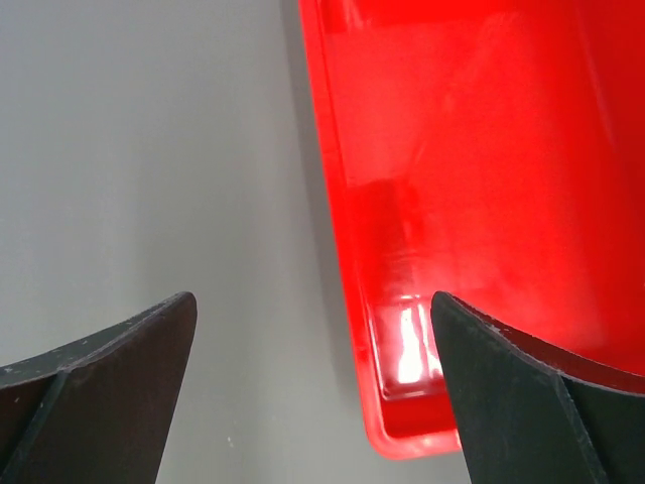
Distance of the point at x=578, y=206 relative to the point at x=33, y=98 (centimeters)? A rough figure will do.
53 cm
Let me know the depth of the point at x=578, y=206. Measure in centimeters. A rough figure will do.
36 cm
Estimate how far the point at x=364, y=451 lies from the point at x=423, y=374 in the physical scene. Measure in centimeters. A rough figure will do.
8 cm
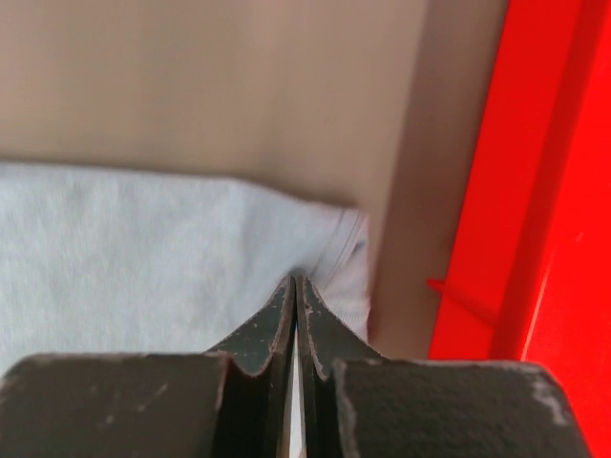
Distance of the point at x=34, y=316 relative to the point at x=434, y=98 (centimeters)? A rough figure will do.
19 cm
Let me know the depth of the point at x=173, y=245. Measure in centimeters. A rough figure will do.
15 cm
Estimate how far the point at x=173, y=245 lies from the point at x=584, y=85 in the physical scene. Measure in centimeters. A rough figure will do.
15 cm
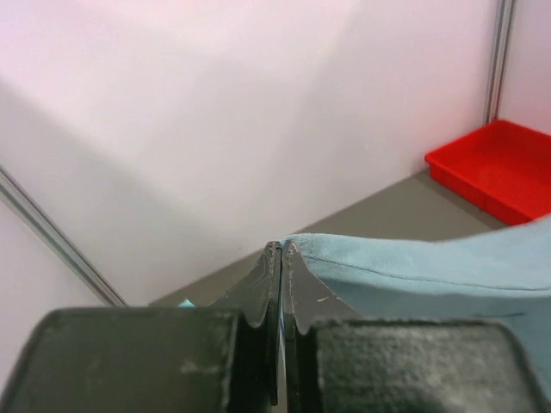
Distance of the point at x=296, y=51 relative to the point at x=421, y=179 (centimeters)? A rough figure will do.
55 cm
Let me know the depth of the point at x=65, y=145. Measure in centimeters. A rough figure will do.
65 cm
Estimate how far the point at x=25, y=162 lies from the point at x=523, y=207 in the physical scene. Measure in centimeters. A rough figure will do.
112 cm
